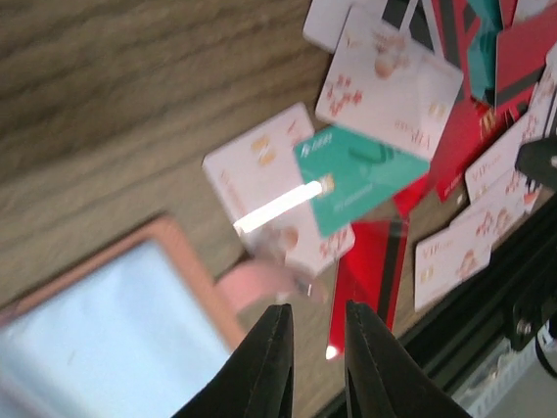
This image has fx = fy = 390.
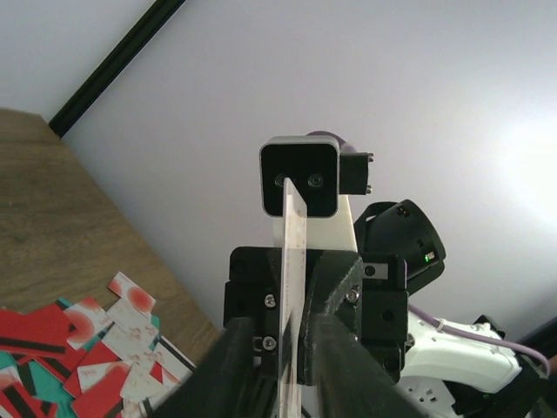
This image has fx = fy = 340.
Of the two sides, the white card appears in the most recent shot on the left.
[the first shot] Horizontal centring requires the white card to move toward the left.
